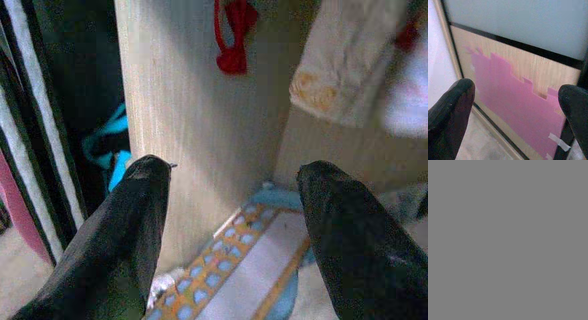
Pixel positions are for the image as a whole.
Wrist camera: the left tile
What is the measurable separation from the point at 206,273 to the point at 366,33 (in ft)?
1.532

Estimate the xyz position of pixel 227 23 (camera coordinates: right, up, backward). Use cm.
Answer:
(1.9, 18.6, -37.1)

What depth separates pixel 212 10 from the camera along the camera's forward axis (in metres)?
0.351

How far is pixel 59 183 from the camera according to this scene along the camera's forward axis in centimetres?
33.4

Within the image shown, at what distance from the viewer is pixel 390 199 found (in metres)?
0.446

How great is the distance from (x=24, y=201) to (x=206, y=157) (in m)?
0.276

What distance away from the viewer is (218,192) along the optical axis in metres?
0.576

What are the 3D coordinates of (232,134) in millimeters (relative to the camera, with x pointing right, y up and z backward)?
(35, 44, -505)

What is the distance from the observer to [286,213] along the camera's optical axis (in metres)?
0.570

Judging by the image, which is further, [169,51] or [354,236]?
[169,51]

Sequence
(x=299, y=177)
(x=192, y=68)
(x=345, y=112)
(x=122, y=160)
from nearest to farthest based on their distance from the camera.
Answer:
1. (x=299, y=177)
2. (x=345, y=112)
3. (x=192, y=68)
4. (x=122, y=160)

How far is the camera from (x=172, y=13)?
1.060 feet

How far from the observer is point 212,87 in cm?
41.9

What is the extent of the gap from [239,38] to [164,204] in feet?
1.182

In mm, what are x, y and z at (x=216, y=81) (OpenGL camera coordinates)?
(5, 118, -418)

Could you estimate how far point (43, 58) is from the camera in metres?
0.266

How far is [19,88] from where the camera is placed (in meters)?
0.260

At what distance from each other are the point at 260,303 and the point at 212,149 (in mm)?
264

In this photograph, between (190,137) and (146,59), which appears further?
(190,137)

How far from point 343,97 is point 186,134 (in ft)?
0.754

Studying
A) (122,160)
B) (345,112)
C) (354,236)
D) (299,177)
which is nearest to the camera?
(354,236)

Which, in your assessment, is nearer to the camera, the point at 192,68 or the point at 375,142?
the point at 192,68

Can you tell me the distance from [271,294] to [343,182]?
1.374 feet
